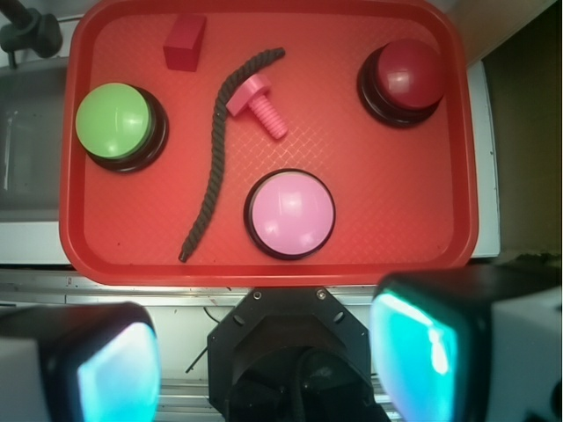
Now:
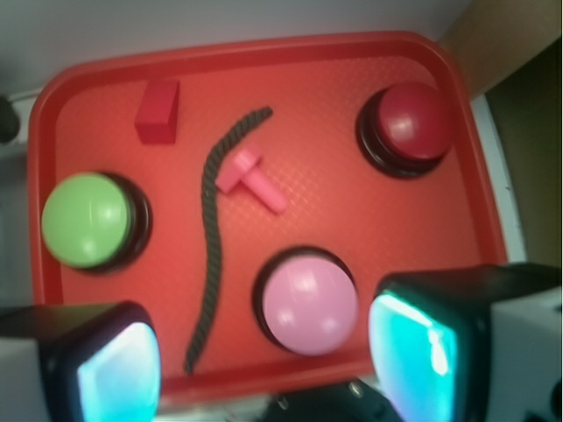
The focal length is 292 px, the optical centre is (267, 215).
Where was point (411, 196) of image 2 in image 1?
[398, 143]
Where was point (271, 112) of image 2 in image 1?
[283, 53]
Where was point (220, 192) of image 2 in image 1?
[229, 115]
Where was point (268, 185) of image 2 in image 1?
[272, 113]
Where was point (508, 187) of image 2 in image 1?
[492, 152]
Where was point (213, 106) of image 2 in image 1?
[233, 42]
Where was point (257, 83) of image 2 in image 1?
[275, 27]
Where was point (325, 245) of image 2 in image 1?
[315, 174]
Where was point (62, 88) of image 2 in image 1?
[105, 12]
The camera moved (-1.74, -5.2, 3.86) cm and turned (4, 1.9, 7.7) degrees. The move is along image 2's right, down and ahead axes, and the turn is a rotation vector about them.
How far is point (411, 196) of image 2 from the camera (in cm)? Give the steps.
In image 1: (398, 143)
Lens distortion: small
Without the rotation = (398, 143) rotated by (-4, -1.9, -7.7) degrees = (375, 149)
Parallax in y = 149 - 196 = -47 px
Pixels from centre = 149 - 215 = -66 px
Depth = (focal length · move down - pixels from centre · move ahead) / parallax = (292 · (-5.2) - (-66) · 3.86) / (-47) = (-1518.4 - (-254.76)) / (-47) = -1263.64 / (-47) = 26.9 cm
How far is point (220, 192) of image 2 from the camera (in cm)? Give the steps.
In image 1: (229, 115)
Lens distortion: small
Without the rotation = (229, 115) rotated by (-4, -1.9, -7.7) degrees = (208, 143)
Parallax in y = 143 - 192 = -49 px
Pixels from centre = 143 - 215 = -72 px
Depth = (focal length · move down - pixels from centre · move ahead) / parallax = (292 · (-5.2) - (-72) · 3.86) / (-49) = (-1518.4 - (-277.92)) / (-49) = -1240.48 / (-49) = 25.3 cm
